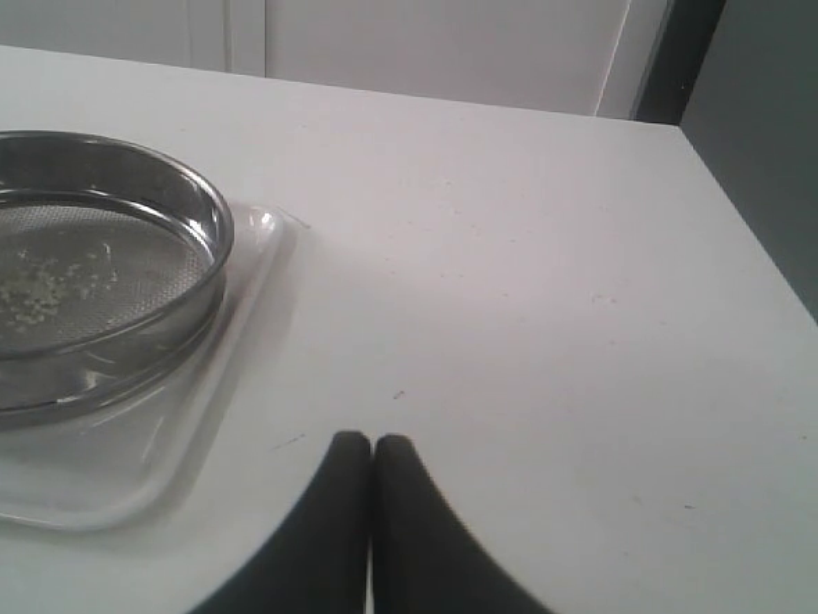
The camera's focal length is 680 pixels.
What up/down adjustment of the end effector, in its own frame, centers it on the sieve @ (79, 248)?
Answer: 40 millimetres down.
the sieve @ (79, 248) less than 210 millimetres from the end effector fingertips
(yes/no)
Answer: No.
